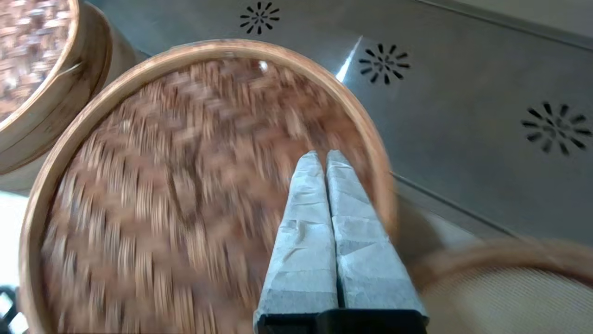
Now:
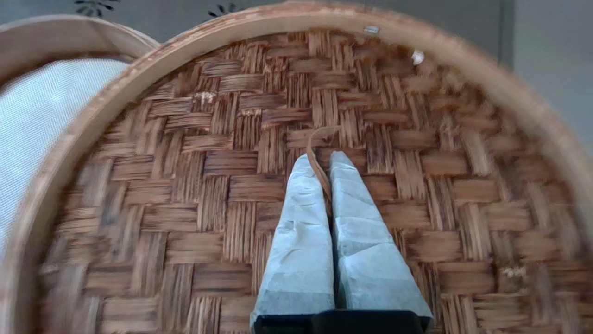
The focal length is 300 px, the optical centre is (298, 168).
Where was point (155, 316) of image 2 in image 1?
out of view
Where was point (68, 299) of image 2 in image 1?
out of view
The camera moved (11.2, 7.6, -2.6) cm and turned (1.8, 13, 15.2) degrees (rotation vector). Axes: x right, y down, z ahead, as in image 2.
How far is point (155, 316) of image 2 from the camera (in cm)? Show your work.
Same point in image 1: out of view, so can't triangulate
Depth by eye ≈ 13.8 cm
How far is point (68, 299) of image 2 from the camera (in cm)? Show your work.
Same point in image 1: out of view, so can't triangulate
Depth by eye ≈ 14.3 cm
